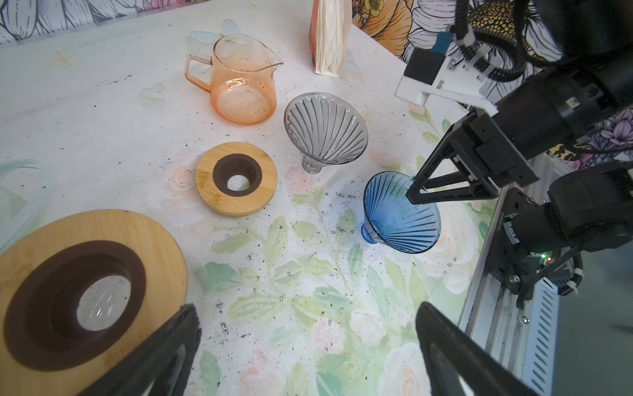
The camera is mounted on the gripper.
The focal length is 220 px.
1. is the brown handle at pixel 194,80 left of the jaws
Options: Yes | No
Yes
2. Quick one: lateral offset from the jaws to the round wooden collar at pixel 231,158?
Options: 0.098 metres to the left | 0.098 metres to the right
0.098 metres to the left
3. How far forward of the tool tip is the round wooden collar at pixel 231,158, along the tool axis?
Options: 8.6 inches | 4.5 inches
8.6 inches
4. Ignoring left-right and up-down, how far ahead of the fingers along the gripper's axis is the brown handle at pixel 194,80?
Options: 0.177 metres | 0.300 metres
0.300 metres
